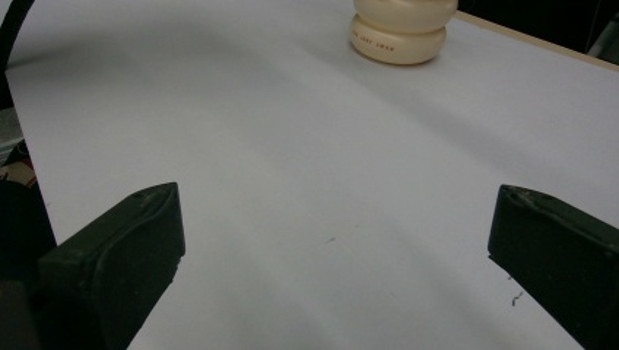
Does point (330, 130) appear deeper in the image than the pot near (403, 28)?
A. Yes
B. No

B

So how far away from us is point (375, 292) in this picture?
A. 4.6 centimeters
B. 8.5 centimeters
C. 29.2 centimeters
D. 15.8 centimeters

D

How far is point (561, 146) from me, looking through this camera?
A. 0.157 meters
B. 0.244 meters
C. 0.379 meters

B

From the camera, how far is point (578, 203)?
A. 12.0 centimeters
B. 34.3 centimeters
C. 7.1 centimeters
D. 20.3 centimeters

D

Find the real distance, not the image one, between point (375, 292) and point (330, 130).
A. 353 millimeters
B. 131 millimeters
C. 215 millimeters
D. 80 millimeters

B

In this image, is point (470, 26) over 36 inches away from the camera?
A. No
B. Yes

A

